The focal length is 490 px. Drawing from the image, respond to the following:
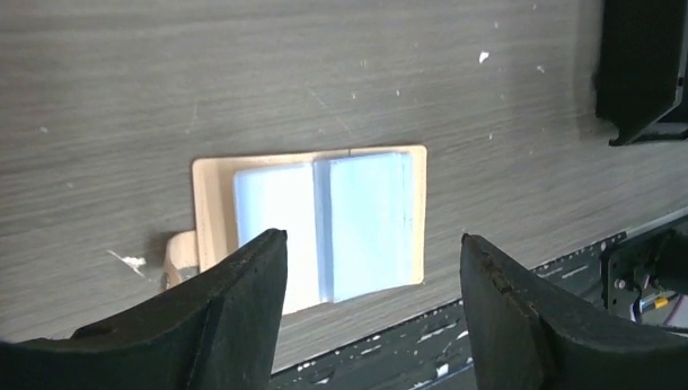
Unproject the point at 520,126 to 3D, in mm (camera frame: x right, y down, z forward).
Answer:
(147, -57, 395)

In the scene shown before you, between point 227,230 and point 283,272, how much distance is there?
0.164m

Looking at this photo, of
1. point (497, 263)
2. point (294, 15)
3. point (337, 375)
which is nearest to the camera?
point (497, 263)

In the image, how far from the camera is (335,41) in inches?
12.22

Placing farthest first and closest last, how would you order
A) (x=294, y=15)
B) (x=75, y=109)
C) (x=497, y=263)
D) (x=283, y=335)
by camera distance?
(x=283, y=335) → (x=294, y=15) → (x=75, y=109) → (x=497, y=263)

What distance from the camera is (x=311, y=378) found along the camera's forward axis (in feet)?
1.137

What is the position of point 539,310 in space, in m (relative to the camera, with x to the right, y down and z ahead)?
(0.034, 0.020, 0.082)

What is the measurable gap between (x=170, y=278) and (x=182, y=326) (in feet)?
0.740

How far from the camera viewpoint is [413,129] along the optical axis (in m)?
0.348

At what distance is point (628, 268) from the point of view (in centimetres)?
48.4

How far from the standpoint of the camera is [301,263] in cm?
31.5

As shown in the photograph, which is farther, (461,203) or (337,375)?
(461,203)

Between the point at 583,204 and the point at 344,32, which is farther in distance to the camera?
the point at 583,204

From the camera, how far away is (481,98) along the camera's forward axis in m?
0.371

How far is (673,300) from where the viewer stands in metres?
0.547

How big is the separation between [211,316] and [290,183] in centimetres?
21.9

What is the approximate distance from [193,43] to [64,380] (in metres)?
0.252

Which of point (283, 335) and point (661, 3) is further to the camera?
point (661, 3)

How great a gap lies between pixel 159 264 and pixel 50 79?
0.111 m

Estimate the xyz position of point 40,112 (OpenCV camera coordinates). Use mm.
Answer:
(-149, -41, 249)

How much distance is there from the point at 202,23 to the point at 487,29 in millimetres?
211

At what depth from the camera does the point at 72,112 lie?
0.255 m

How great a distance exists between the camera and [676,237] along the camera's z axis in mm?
491
